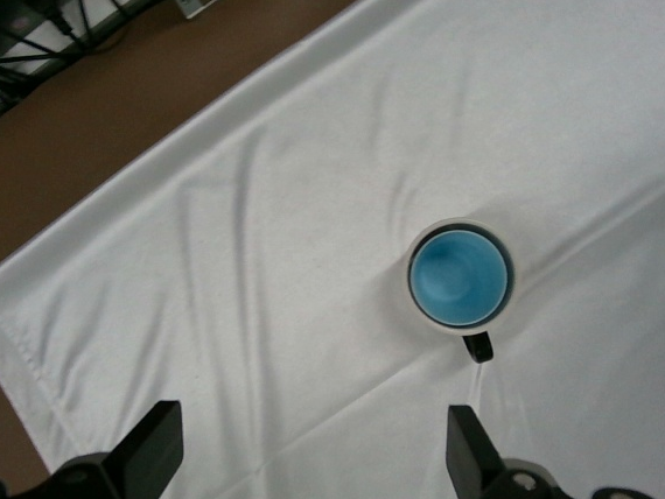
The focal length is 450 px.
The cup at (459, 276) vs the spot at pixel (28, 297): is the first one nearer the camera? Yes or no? yes
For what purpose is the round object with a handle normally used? Holding and drinking beverages
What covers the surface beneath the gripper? A wrinkled white cloth
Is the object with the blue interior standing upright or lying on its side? It is standing upright.
